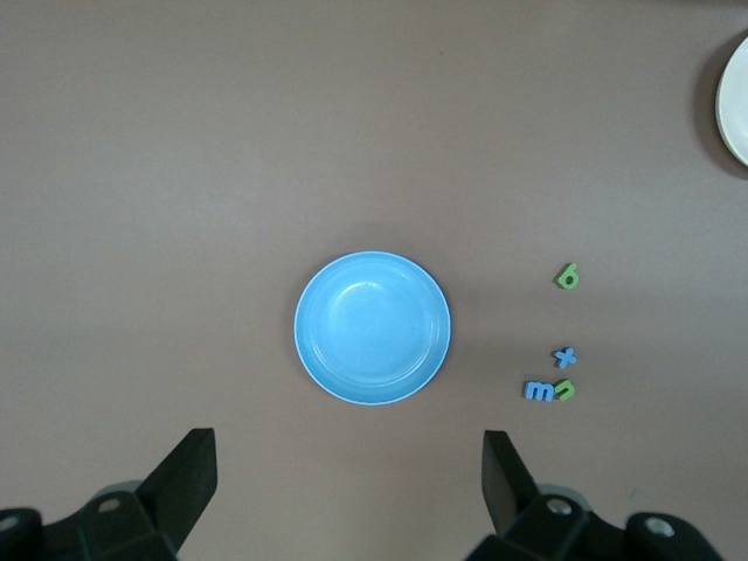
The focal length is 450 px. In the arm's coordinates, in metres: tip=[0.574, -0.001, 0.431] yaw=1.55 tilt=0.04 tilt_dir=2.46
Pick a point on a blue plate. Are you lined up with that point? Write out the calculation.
Blue plate: at (372, 327)
Spot straight below the gripper: (362, 314)
Error right in the image ≈ 0.012 m
Error up in the image ≈ -0.018 m
Image right, in the arm's axes = (cos(yaw), sin(yaw)) = (cos(1.55), sin(1.55)) = (0.021, 1.000)
Image up, in the arm's axes = (-sin(yaw), cos(yaw)) = (-1.000, 0.021)
Move = error right × image right + error up × image up = 0.012 × (0.021, 1.000) + (-0.018) × (-1.000, 0.021) = (0.018, 0.012) m
Goal = tip + move = (0.574, -0.001) + (0.018, 0.012) = (0.592, 0.011) m
Length of the move = √(0.018² + 0.012²) = 0.022 m
Lined up (within 0.02 m)? 0.022 ≥ 0.02, so no
